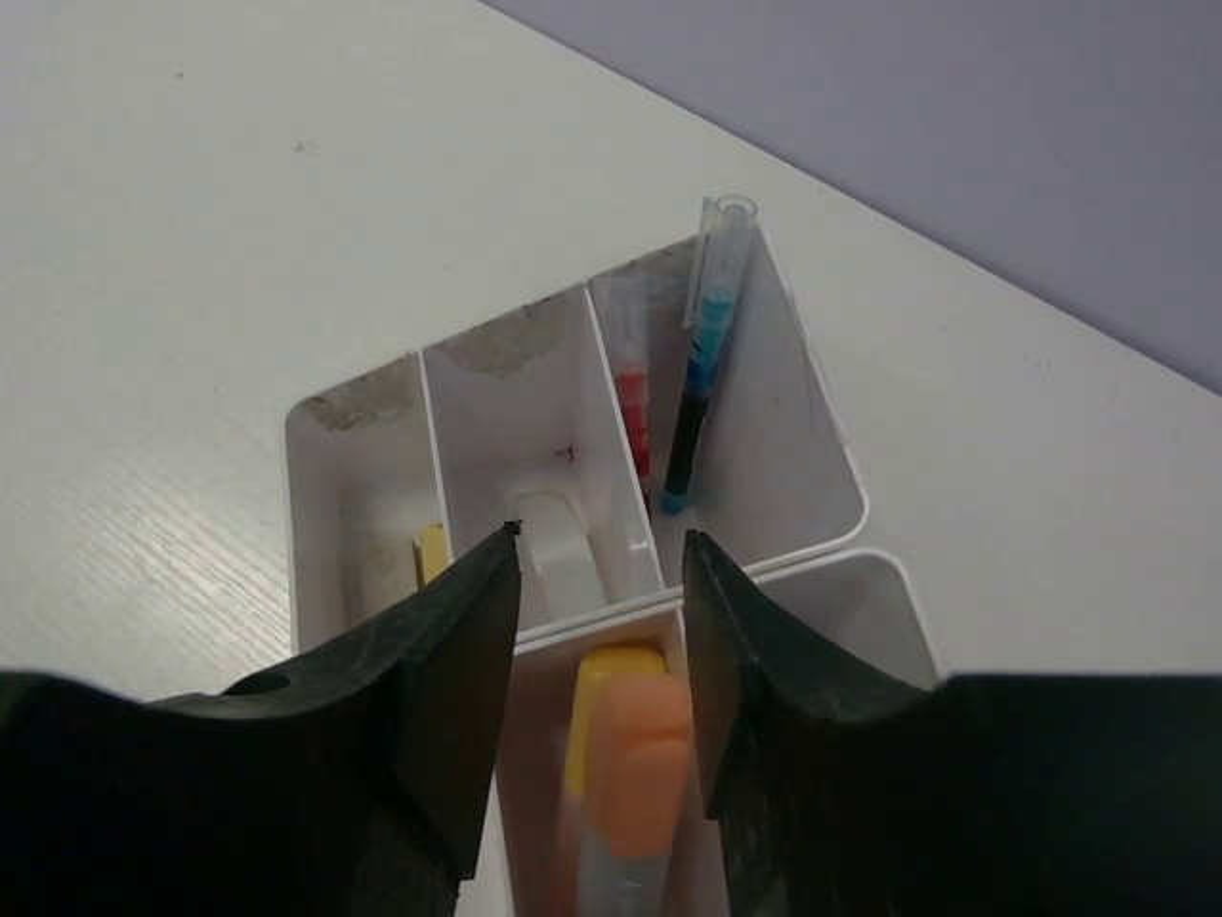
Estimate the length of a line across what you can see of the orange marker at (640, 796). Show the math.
Actual size ≈ 2.4 cm
Edge pixels: (587, 792), (681, 800)
Apparent size = √((681 - 587)² + (800 - 792)²) = 94 px
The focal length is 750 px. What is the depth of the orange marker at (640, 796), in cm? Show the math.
Depth = focal length × actual size / apparent size = 750 × 2.4 / 94 = 19.1 cm
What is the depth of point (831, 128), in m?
0.379
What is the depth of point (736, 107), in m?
0.401
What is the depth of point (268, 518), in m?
0.293
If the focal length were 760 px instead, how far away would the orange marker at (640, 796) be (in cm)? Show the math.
Depth = focal length × actual size / apparent size = 760 × 2.4 / 94 = 19.4 cm
